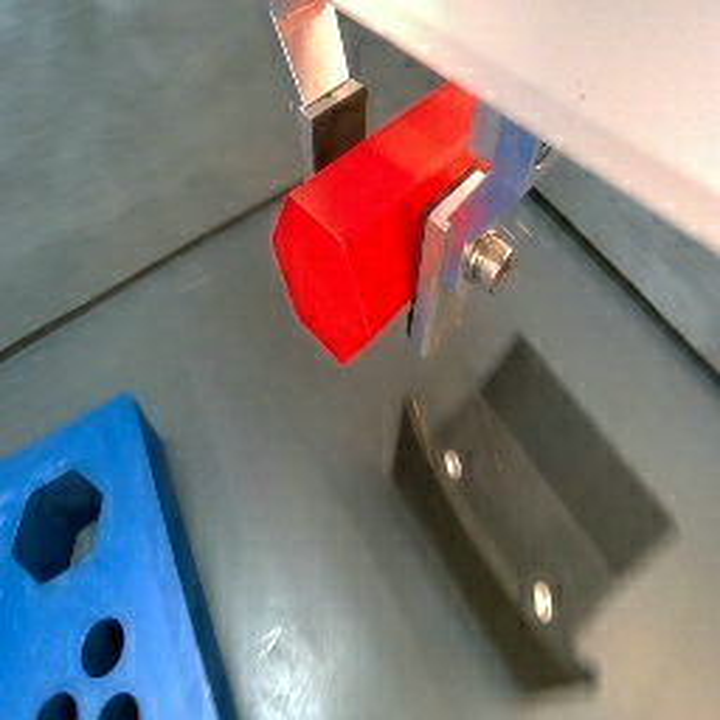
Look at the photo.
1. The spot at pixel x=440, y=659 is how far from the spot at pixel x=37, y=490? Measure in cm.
Approx. 22.6 centimeters.
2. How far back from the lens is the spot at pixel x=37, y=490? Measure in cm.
Approx. 22.8 centimeters.
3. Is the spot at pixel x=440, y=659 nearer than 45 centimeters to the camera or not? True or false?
True.
